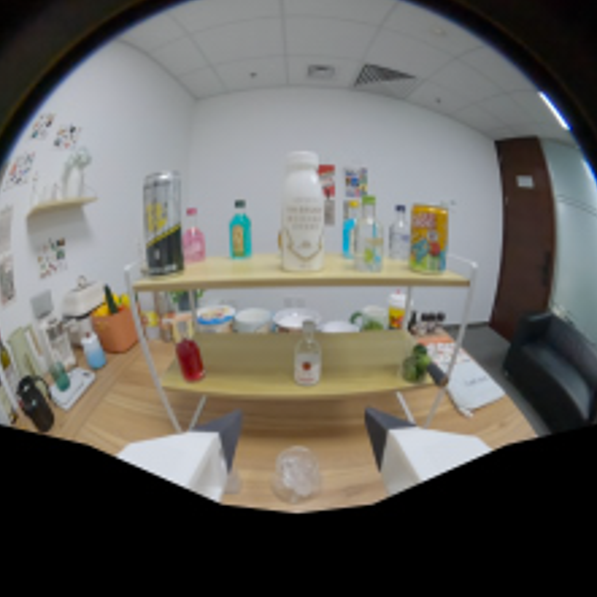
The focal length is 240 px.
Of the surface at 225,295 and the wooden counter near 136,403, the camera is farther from the surface at 225,295.
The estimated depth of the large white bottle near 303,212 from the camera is 0.26 metres.
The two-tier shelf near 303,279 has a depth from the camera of 0.26 metres.
